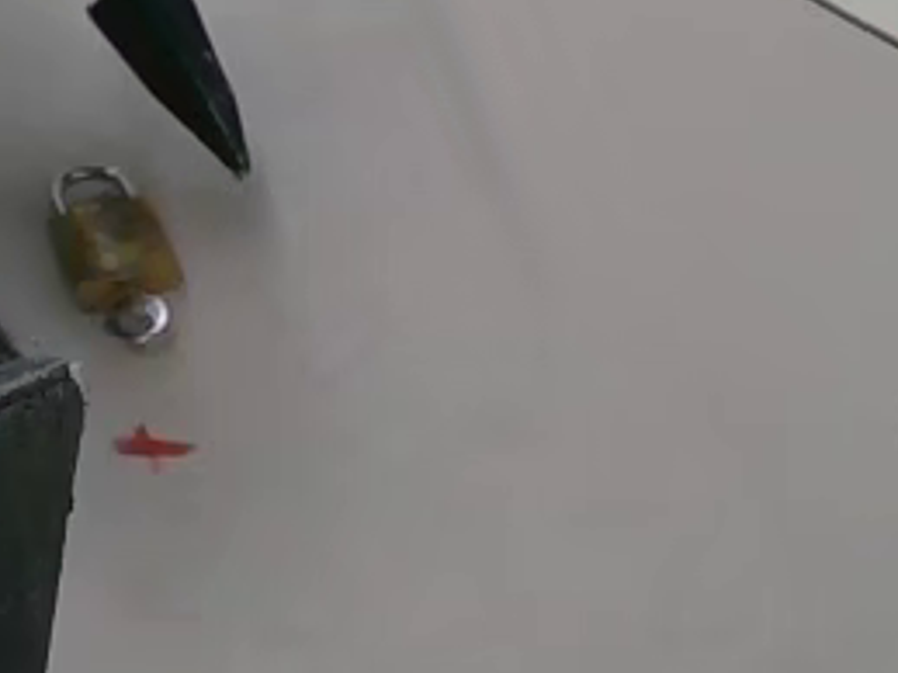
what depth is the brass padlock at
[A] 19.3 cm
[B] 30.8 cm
B
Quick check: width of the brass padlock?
2.5 cm
